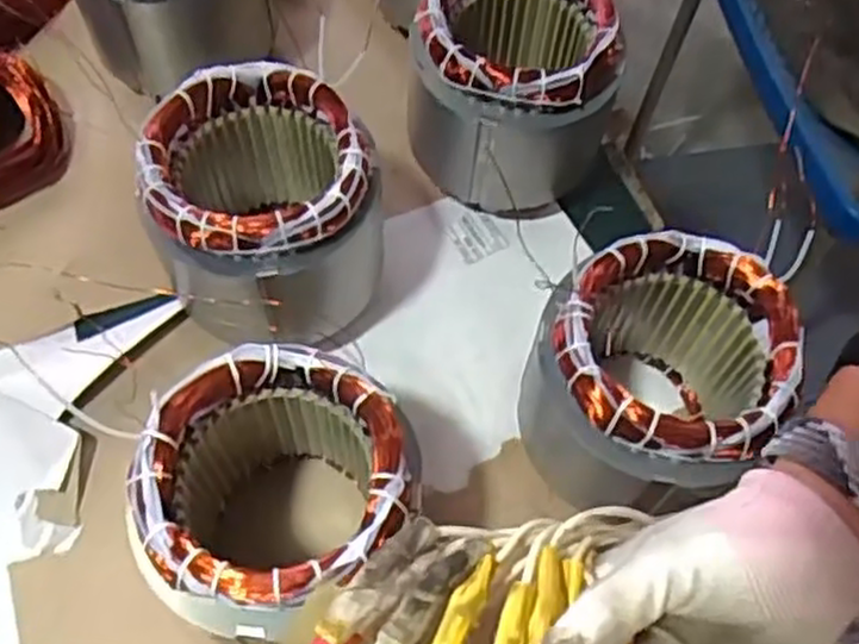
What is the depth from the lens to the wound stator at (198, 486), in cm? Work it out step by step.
Edge pixels: (272, 344), (272, 642)
Actual span across the view ≈ 16.9 cm
Span in pixels = 642 − 344 = 298 px
Focal length ≈ 880 px
Distance from the camera = focal length × actual span / span in pixels = 880 × 16.9 / 298 = 49.9 cm
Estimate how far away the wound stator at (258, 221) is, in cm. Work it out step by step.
Edge pixels: (258, 62), (258, 343)
Actual span across the view ≈ 19.6 cm
Span in pixels = 343 − 62 = 281 px
Distance from the camera = focal length × actual span / span in pixels = 880 × 19.6 / 281 = 61.4 cm
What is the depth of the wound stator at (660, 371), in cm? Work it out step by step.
Edge pixels: (523, 371), (804, 371)
Actual span across the view ≈ 17.8 cm
Span in pixels = 804 − 523 = 281 px
Distance from the camera = focal length × actual span / span in pixels = 880 × 17.8 / 281 = 55.7 cm
